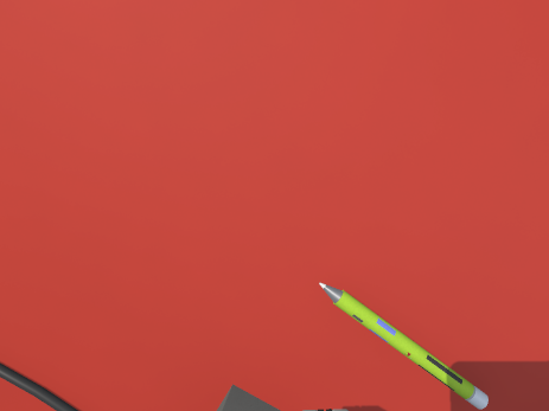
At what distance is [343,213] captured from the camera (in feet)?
0.473

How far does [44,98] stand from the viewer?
0.513 feet

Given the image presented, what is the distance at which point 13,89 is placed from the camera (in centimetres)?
15.8

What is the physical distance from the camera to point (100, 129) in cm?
15.5

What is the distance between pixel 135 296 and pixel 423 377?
0.139 metres

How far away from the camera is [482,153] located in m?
0.133

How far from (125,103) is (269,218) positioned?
0.077 metres

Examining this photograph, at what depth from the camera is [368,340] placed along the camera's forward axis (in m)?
0.150

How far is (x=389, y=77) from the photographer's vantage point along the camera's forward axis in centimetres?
13.4

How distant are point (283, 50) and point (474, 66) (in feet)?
0.249

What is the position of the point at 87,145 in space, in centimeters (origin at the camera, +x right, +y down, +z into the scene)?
(-7.9, -2.6, 15.7)

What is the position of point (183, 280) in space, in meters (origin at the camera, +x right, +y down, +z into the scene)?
(-0.041, 0.034, 0.159)

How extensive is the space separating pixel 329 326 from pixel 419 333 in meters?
0.041

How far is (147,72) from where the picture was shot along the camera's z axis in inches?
5.85
